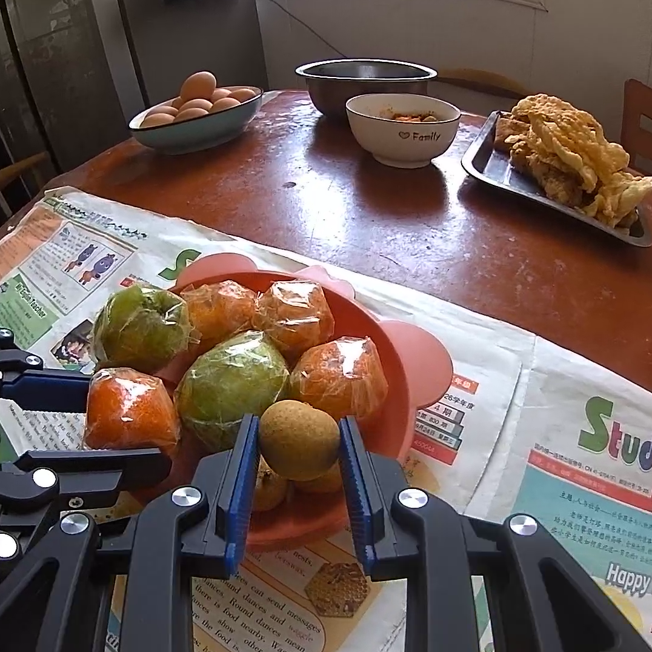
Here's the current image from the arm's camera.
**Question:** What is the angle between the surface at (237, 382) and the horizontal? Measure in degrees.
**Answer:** ~11°

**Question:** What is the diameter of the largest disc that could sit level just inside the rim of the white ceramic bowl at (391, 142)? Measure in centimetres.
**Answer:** ~11.0 centimeters

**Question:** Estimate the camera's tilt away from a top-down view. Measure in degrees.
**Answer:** ~41°

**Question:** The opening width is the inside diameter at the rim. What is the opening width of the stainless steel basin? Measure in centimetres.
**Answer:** ~17.2 centimeters

